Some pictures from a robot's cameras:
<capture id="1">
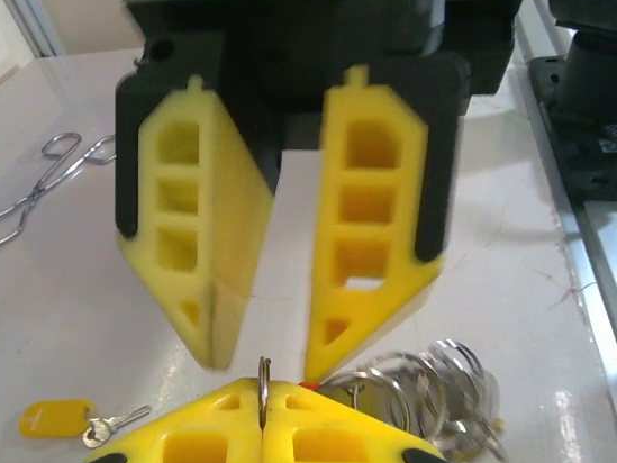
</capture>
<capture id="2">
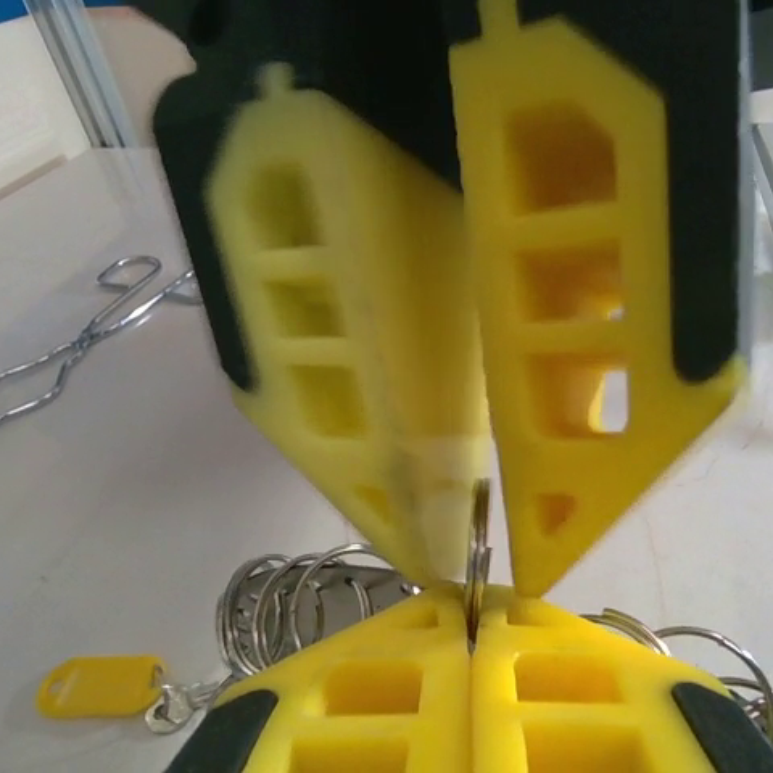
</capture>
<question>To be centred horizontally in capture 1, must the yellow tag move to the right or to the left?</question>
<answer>Right</answer>
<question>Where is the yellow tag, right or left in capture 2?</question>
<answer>Left</answer>
